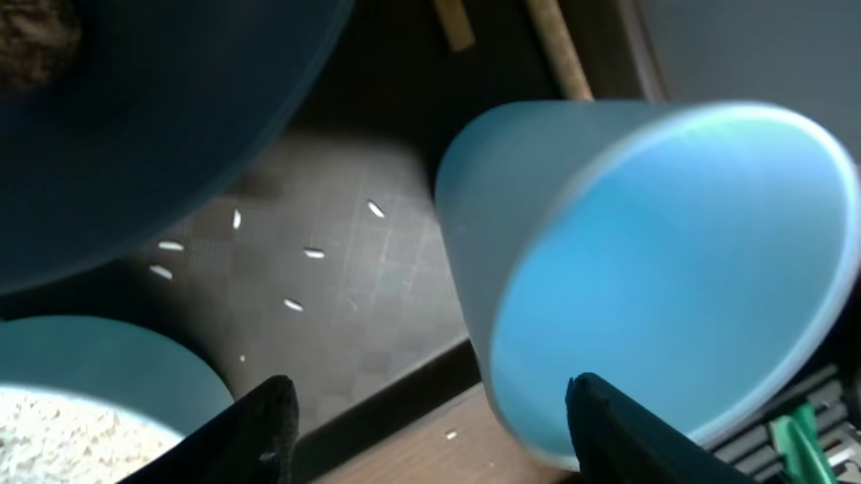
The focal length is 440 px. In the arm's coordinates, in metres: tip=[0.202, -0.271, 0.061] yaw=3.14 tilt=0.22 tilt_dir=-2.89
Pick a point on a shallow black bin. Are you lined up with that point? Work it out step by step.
Shallow black bin: pixel (139, 135)
Spot straight below the gripper: (391, 264)
Error right in the picture ≈ -0.067 m
Error up in the picture ≈ 0.049 m
Picture right, in the arm's axes = (cos(yaw), sin(yaw)) = (cos(3.14), sin(3.14)) = (-1.000, 0.002)
Picture up, in the arm's axes = (-sin(yaw), cos(yaw)) = (-0.002, -1.000)
Move = error right * picture right + error up * picture up = -0.067 * (-1.000, 0.002) + 0.049 * (-0.002, -1.000) = (0.067, -0.049) m
Target = tip + move = (0.202, -0.271) + (0.067, -0.049) = (0.269, -0.320) m
Distance to move = sqrt(0.067^2 + (-0.049)^2) = 0.083 m
Lined up (within 0.02 m)? 0.083 >= 0.02, so no
